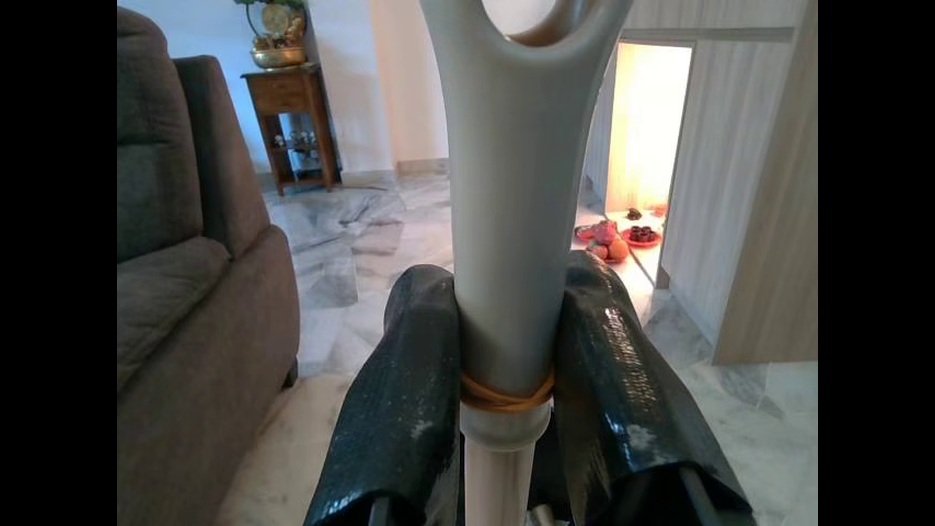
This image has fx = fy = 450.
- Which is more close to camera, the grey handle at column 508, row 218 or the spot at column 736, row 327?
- the grey handle at column 508, row 218
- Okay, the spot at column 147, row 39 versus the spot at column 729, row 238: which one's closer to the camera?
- the spot at column 147, row 39
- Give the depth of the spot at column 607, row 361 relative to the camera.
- 64 millimetres
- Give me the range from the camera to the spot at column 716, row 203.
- 1102 millimetres
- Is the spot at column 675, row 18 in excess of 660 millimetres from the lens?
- yes
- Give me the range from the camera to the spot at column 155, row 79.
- 802 millimetres
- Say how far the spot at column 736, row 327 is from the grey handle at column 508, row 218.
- 1224 millimetres
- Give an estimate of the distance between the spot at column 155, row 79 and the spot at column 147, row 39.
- 72 millimetres
